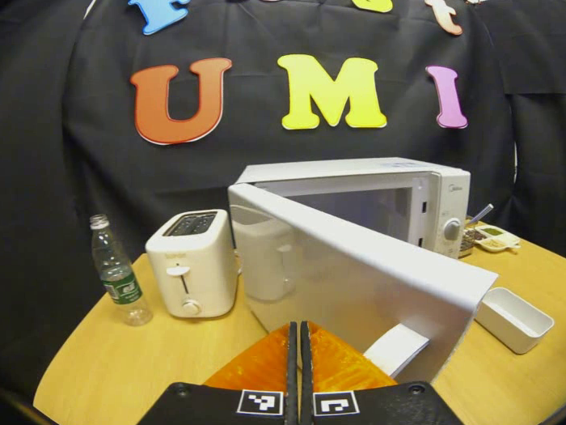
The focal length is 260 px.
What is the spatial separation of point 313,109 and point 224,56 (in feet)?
1.114

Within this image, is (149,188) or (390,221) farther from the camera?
(149,188)

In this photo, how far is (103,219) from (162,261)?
0.391 ft

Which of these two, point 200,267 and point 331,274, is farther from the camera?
point 200,267

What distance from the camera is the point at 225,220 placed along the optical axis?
48.1 centimetres

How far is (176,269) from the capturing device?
0.359 metres

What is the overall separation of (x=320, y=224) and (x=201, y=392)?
0.454 ft

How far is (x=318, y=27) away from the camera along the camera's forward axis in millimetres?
649

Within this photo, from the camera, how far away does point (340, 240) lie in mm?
151

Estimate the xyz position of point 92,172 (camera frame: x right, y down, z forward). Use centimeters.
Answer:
(-58.3, -13.2, 62.1)

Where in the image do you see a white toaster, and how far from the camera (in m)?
[191, 264], 0.364 m

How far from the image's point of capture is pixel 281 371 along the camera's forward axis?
91 millimetres

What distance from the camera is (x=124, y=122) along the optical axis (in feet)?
2.001

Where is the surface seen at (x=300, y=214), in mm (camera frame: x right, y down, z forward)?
(14, 1, 204)

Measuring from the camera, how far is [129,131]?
0.622 meters

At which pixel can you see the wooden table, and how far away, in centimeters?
[130, 369], 26.3 centimeters

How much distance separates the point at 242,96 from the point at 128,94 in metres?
0.353

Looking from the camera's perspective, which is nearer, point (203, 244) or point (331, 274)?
point (331, 274)

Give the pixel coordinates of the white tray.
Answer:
[513, 316]

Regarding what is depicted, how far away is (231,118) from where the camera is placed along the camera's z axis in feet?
2.246

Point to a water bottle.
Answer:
(115, 273)

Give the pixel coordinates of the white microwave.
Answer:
(356, 188)
